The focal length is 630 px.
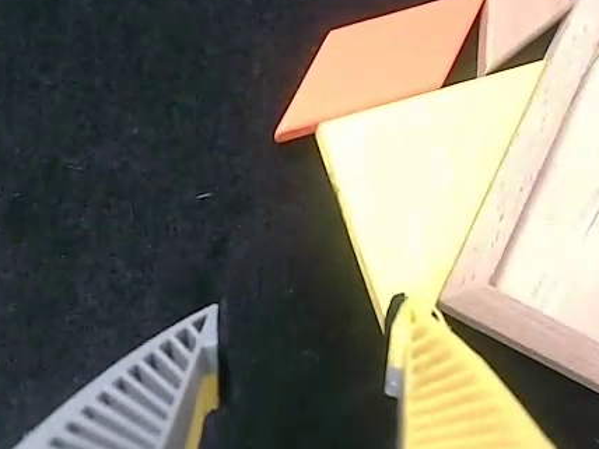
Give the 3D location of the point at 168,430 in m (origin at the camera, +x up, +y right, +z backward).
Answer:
(-0.031, -0.020, -0.096)

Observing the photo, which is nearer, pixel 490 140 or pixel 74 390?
pixel 74 390

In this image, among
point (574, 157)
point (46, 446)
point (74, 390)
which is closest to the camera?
point (46, 446)

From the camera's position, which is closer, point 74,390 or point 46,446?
point 46,446

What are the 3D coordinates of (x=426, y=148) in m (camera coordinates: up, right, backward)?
(0.021, 0.035, -0.178)

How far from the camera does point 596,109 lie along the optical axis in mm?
184

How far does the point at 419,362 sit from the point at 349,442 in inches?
2.20

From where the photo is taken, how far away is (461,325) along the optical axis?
0.172 m

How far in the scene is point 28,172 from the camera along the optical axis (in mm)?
172

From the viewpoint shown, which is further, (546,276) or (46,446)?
(546,276)

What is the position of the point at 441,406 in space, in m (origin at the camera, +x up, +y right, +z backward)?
(-0.029, 0.023, -0.105)

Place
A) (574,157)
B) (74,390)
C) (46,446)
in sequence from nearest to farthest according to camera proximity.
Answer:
(46,446) < (74,390) < (574,157)

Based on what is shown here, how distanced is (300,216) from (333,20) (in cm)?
6.0

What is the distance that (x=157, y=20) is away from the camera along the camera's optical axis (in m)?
0.184

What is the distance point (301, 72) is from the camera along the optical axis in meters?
0.184

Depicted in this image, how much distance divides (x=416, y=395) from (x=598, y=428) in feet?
0.284

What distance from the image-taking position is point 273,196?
0.176 meters

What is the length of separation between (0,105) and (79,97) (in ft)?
0.072

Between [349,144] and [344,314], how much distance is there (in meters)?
0.046

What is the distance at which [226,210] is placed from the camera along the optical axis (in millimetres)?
174

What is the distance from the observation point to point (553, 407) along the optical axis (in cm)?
16.9

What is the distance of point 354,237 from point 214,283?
0.130ft

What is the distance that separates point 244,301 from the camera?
16.9 centimetres
